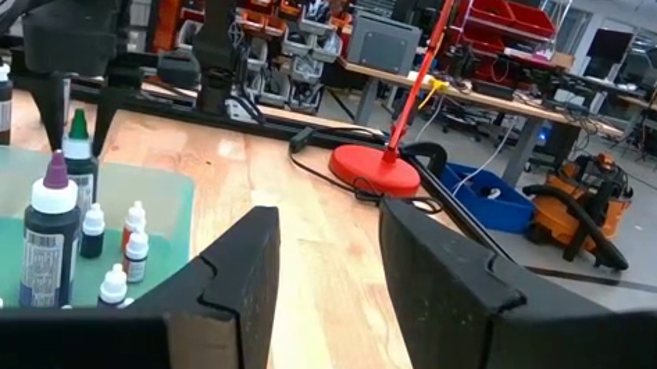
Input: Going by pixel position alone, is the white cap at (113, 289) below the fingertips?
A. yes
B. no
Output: A
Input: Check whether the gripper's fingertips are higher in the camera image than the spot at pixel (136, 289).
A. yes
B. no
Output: A
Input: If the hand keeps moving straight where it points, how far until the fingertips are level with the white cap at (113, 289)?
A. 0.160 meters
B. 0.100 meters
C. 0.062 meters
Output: A
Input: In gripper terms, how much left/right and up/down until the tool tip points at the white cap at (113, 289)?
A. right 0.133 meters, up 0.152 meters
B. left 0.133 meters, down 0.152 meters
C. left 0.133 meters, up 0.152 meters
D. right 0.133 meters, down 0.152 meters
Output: B
